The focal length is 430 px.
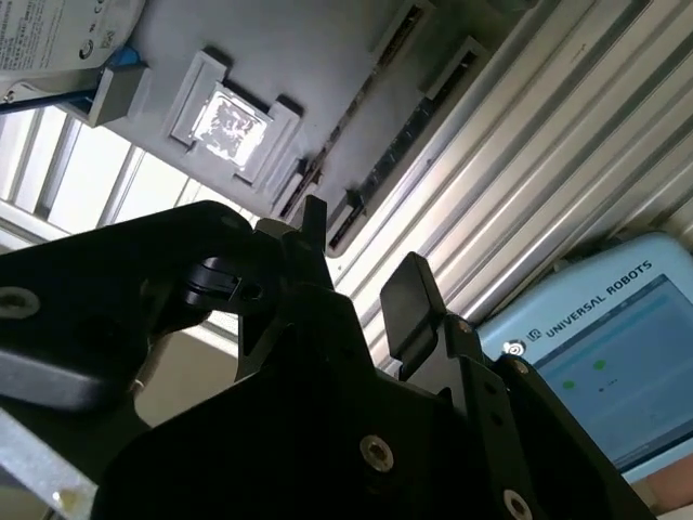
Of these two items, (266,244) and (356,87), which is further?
(356,87)

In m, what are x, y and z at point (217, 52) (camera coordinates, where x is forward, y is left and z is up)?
(0.238, 0.072, 0.115)

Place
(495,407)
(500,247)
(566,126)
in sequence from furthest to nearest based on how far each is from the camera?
1. (500,247)
2. (566,126)
3. (495,407)

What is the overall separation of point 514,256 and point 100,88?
0.276m

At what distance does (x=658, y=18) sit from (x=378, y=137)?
0.166 metres

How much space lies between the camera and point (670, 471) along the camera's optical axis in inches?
23.96

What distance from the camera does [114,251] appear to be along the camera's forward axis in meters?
0.081

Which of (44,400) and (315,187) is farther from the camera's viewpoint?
(315,187)

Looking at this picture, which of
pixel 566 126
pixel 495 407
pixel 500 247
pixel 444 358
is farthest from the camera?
pixel 500 247

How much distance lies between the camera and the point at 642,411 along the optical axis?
0.342m

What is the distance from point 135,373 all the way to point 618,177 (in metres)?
0.308

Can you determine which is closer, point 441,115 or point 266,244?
point 266,244

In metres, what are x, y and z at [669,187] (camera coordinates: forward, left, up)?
(0.281, -0.215, 0.047)

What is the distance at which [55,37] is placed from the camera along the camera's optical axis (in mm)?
174

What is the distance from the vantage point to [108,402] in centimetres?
6.4

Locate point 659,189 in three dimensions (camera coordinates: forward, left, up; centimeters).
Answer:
(28.2, -20.9, 4.7)

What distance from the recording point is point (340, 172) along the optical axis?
270 mm

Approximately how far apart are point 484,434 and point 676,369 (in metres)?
0.338

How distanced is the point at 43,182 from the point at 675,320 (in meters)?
0.444

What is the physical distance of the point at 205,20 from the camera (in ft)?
0.755

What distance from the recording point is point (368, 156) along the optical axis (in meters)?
0.265

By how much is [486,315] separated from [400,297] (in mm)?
213

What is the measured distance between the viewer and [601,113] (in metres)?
0.259
